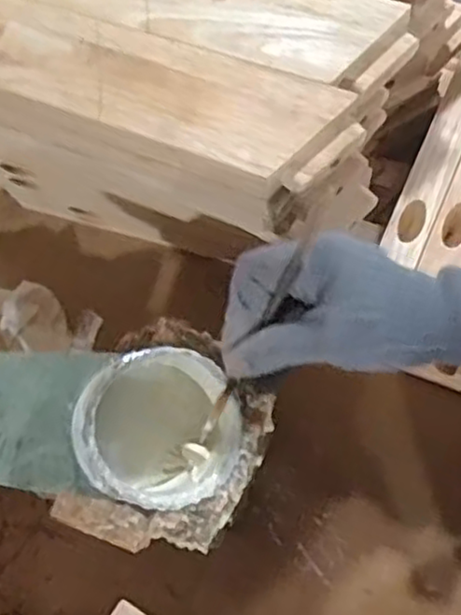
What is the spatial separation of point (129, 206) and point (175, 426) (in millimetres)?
181

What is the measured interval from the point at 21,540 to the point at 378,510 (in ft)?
0.901

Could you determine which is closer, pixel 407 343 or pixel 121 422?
pixel 407 343

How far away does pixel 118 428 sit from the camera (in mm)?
410

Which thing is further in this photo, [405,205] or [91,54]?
[405,205]

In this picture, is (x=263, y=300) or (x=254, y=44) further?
(x=254, y=44)

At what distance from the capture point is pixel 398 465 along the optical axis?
0.532 metres

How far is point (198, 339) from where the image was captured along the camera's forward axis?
0.427 meters

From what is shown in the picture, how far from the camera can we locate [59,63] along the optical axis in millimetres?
392

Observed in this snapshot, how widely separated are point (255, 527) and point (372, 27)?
36.6cm

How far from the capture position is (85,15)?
0.399 metres

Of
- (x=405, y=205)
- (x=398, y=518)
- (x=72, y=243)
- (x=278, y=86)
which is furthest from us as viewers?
(x=72, y=243)

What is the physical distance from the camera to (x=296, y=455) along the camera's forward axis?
0.533m

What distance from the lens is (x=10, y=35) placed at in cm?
40.1

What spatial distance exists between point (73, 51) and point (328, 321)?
214 millimetres

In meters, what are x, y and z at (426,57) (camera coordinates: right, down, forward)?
(0.154, -0.196, 0.515)

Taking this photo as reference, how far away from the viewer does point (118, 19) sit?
0.395 metres

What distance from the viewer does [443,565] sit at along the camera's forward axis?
504 millimetres

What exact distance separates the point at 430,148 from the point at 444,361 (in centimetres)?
21.1

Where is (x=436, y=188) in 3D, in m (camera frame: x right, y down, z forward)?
(0.146, -0.084, 0.470)

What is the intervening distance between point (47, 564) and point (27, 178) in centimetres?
29.5

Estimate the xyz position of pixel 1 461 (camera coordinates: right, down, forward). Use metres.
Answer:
(-0.120, 0.081, 0.385)

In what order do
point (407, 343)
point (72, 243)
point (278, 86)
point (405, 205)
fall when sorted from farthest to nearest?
point (72, 243) > point (405, 205) > point (278, 86) > point (407, 343)
